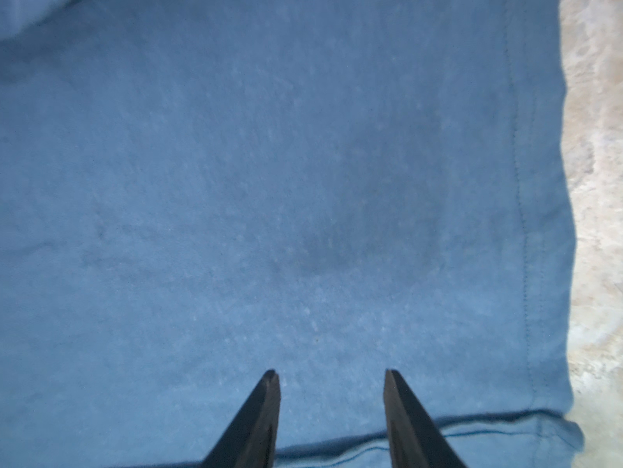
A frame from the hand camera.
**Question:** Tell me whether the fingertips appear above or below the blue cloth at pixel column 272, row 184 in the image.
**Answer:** Below

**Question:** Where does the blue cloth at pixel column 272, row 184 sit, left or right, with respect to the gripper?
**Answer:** Left

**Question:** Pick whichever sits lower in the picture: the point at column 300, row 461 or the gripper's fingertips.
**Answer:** The point at column 300, row 461

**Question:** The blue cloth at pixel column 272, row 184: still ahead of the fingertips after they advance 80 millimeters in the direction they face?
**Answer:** Nope

